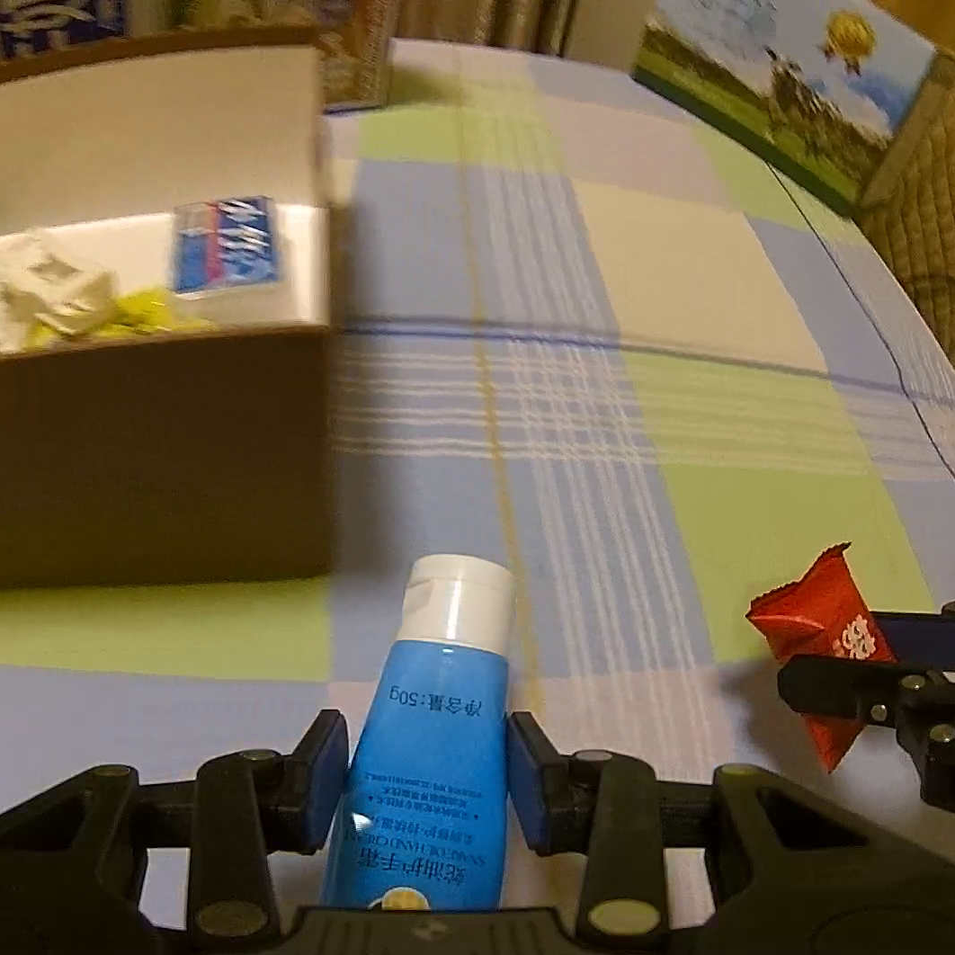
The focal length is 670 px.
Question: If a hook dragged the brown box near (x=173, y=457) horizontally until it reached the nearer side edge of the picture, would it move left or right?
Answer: left

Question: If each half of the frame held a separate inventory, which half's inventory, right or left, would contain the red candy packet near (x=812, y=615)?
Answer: right

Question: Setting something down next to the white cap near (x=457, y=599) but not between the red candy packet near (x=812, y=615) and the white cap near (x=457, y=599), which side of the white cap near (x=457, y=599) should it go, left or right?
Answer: left

